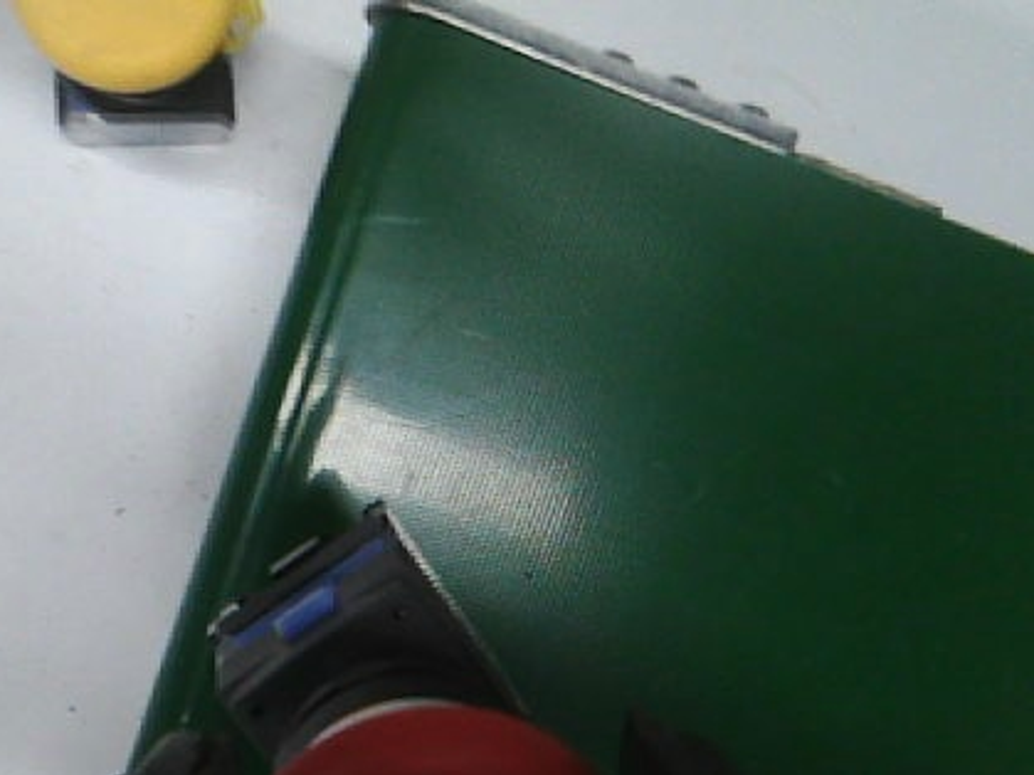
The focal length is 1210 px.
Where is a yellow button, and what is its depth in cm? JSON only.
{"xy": [129, 48], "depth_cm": 20.3}
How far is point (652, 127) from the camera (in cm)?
22.0
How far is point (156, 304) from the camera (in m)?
0.278
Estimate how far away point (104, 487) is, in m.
0.280
